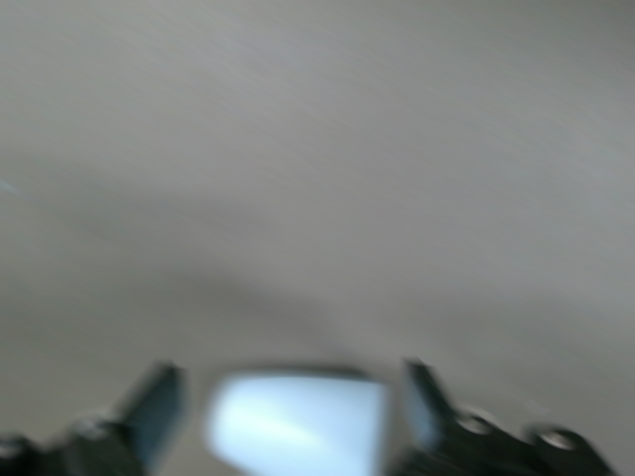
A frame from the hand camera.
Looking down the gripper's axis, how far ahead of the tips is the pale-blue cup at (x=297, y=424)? about 6.6 centimeters
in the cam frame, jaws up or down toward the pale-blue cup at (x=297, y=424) down
